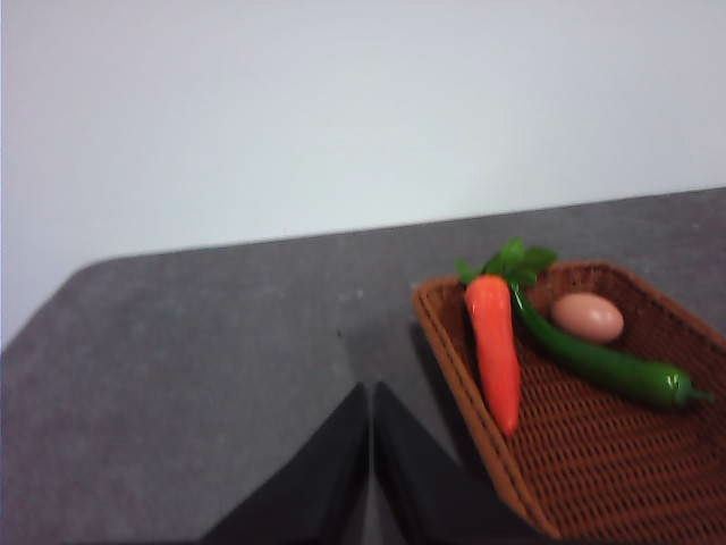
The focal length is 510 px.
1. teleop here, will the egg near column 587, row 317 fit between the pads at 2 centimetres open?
No
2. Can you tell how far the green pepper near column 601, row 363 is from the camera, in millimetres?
384 millimetres
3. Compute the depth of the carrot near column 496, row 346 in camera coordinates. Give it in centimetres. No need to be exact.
39 centimetres
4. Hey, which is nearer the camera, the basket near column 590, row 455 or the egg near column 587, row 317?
The basket
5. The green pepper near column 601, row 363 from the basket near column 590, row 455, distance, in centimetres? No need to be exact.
7 centimetres
